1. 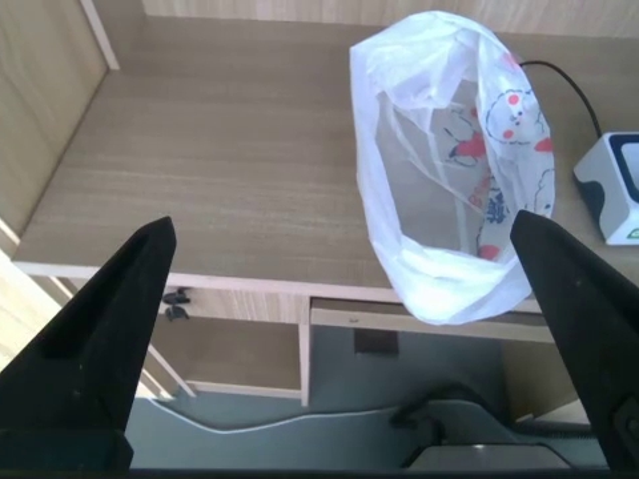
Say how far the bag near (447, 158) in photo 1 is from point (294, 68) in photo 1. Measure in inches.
10.3

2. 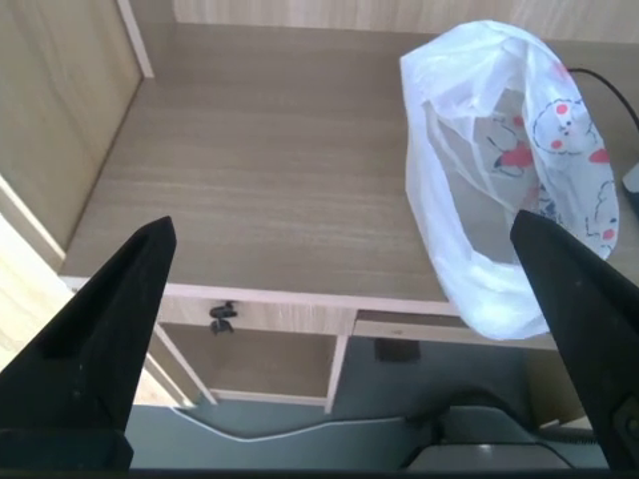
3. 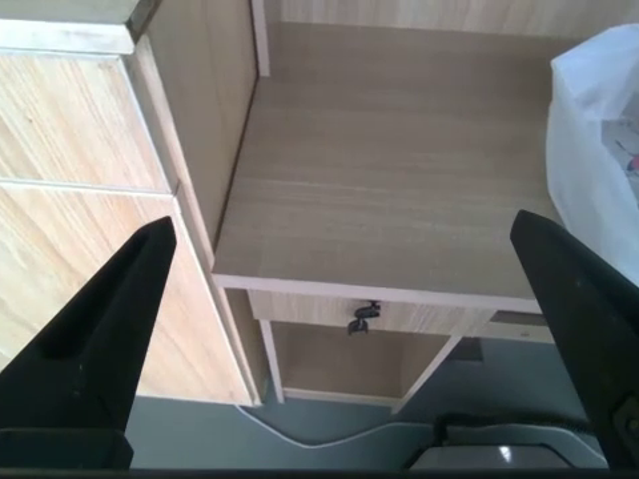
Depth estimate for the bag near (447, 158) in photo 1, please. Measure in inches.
21.3

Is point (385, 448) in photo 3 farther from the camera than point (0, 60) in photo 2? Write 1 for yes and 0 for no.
1

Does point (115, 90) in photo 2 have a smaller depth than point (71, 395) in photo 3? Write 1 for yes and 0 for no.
0

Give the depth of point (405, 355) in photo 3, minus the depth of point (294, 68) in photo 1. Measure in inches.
10.9

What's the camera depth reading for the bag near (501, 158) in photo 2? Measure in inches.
21.6

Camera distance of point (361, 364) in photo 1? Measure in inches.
44.2

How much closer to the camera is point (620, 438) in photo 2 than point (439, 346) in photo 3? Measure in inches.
23.5

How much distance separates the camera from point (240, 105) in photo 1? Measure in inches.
23.0

